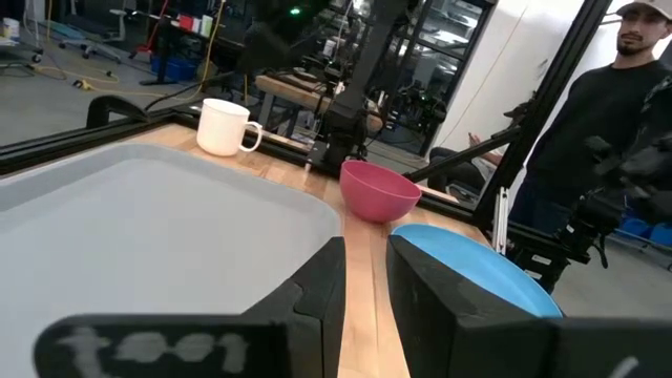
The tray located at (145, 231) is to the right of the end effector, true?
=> no
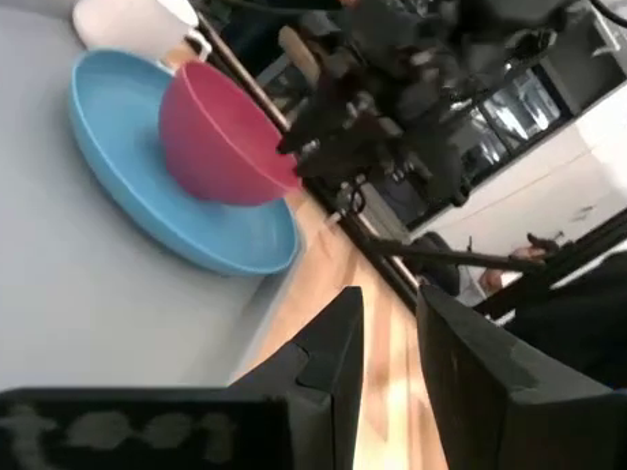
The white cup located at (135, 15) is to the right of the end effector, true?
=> no
